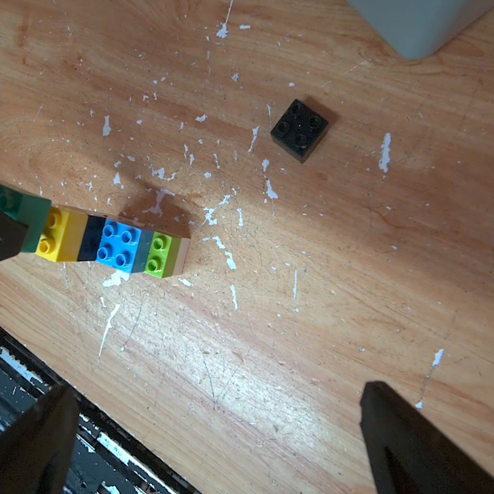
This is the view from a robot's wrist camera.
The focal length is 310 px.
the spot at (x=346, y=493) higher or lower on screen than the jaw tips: lower
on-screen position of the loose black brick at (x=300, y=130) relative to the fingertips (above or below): above
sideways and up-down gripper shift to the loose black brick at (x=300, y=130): right: 2.4 inches; up: 1.6 inches
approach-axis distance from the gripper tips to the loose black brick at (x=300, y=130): 7.1 inches
